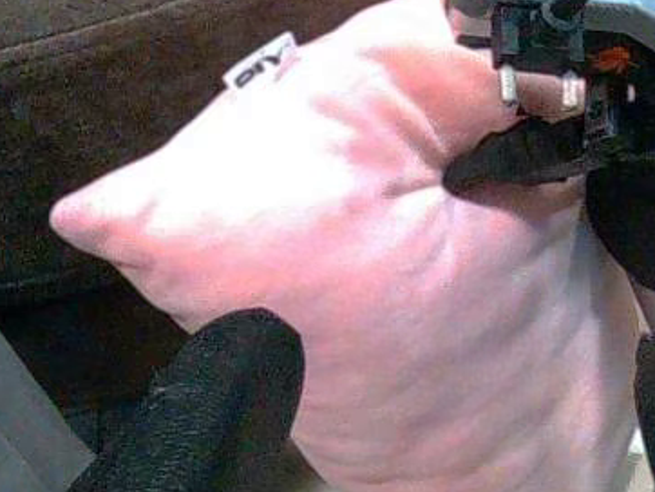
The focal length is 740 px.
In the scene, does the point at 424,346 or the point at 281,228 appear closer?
the point at 281,228

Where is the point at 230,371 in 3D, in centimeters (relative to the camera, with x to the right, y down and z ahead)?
(-1.0, 1.4, 8.0)

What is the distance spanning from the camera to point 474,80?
0.864ft

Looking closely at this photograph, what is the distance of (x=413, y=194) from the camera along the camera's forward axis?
28.8cm

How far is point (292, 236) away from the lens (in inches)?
10.56

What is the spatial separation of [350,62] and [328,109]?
0.018 meters

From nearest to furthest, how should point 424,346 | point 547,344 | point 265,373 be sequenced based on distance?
point 265,373 → point 424,346 → point 547,344

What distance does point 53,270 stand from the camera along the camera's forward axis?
0.385 metres

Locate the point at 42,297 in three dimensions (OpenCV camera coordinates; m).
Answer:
(-0.148, 0.028, 0.401)

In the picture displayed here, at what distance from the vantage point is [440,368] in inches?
12.40

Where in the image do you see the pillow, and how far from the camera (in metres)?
(415,330), 0.298 metres

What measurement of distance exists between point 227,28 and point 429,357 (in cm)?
16.0

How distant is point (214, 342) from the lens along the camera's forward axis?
86 millimetres

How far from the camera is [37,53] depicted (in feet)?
0.971

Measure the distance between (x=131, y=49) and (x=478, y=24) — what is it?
159 millimetres

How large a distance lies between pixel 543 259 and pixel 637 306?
0.383ft

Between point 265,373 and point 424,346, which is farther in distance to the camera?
point 424,346

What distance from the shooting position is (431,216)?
0.290m
